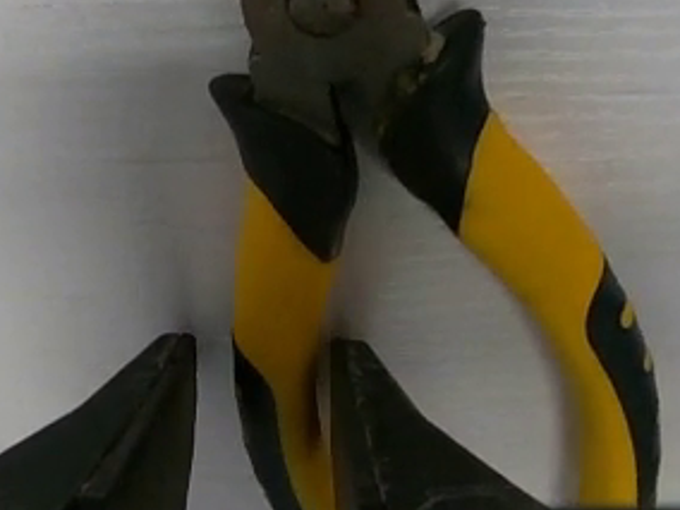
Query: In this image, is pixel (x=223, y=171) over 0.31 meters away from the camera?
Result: No
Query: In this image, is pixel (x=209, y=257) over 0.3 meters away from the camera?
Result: No
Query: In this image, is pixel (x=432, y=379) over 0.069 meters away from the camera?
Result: Yes
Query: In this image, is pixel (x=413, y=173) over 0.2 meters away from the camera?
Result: No
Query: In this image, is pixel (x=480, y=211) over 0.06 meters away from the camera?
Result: Yes
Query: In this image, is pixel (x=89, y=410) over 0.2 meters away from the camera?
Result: No
